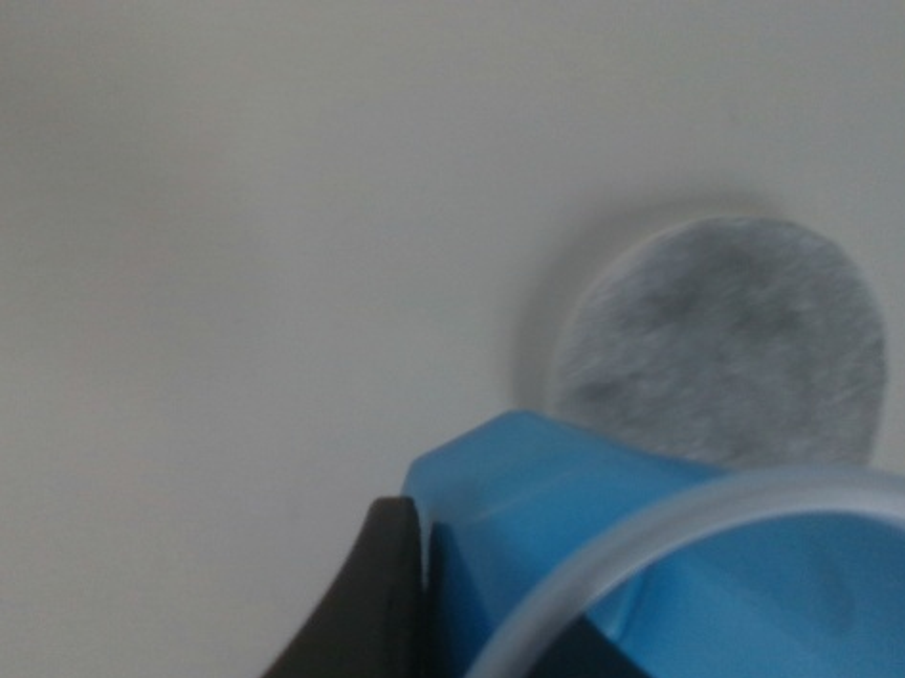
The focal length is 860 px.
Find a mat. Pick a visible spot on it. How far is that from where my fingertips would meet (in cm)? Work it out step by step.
Where the fingertips would meet: at (449, 557), depth ≈ 11.9 cm
Mat: at (716, 339), depth ≈ 21.1 cm
Forward = object depth - fingertip depth = 21.1 - 11.9 = 9.2 cm
Right of the fingertips ≈ 6.8 cm
Down from the fingertips ≈ -3.1 cm
Total distance = √(forward² + right² + down²) = √(9.2² + 6.8² + (-3.1)²) = 11.9 cm
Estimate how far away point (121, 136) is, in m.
0.192
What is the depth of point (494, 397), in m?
0.207
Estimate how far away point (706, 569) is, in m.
0.169
